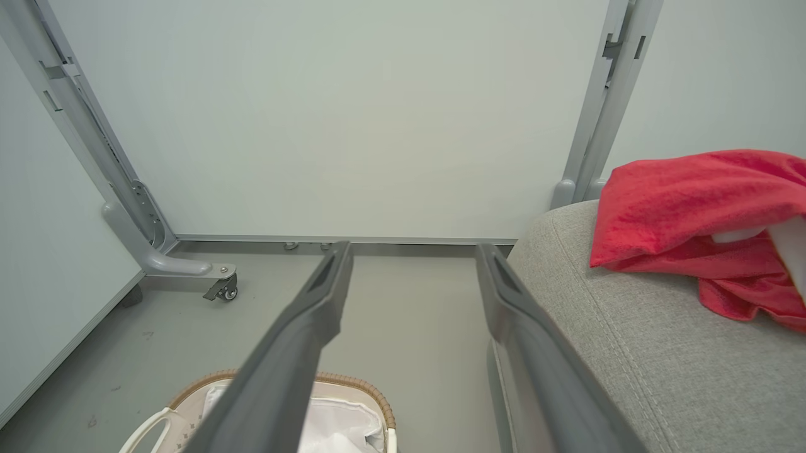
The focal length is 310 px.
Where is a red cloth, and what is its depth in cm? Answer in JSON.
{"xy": [675, 200], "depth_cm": 23.3}
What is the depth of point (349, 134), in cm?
61.5
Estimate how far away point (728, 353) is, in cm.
19.8
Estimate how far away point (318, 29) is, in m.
0.511
